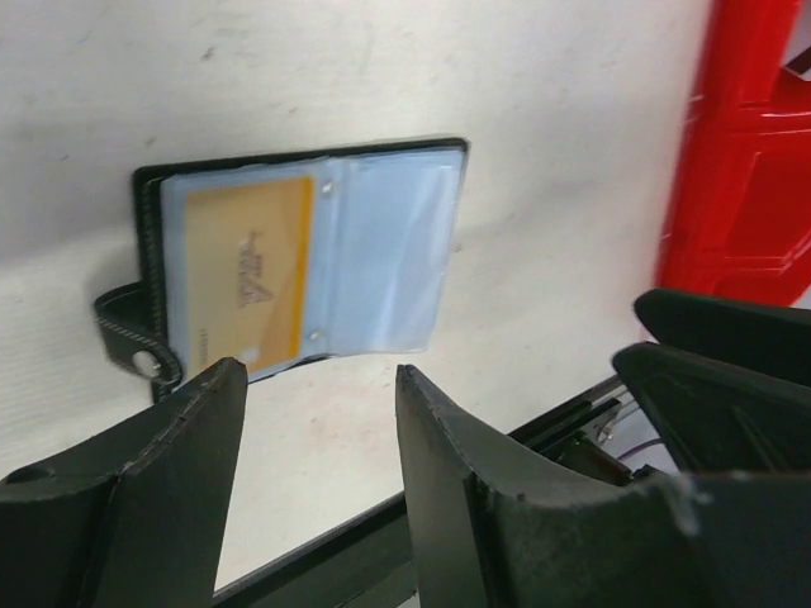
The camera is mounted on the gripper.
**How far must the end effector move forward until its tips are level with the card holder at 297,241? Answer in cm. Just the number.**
8.1

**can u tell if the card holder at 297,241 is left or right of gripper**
left

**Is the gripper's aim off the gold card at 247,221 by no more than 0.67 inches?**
no

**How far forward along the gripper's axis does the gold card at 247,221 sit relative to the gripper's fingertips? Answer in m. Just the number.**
0.073

